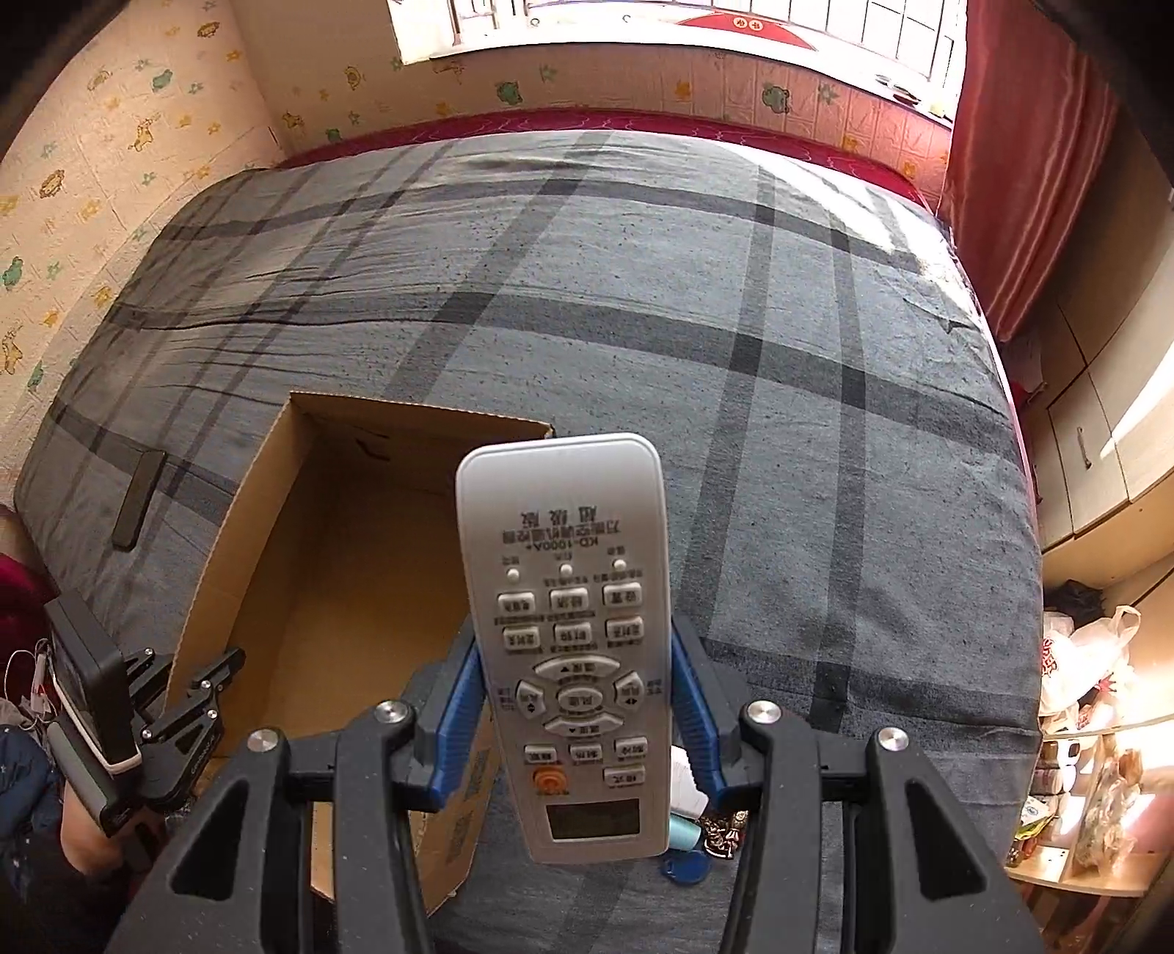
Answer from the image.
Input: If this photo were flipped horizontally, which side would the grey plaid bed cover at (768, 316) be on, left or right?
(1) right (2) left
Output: (2) left
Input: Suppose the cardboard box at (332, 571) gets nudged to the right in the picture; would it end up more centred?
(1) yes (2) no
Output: (1) yes
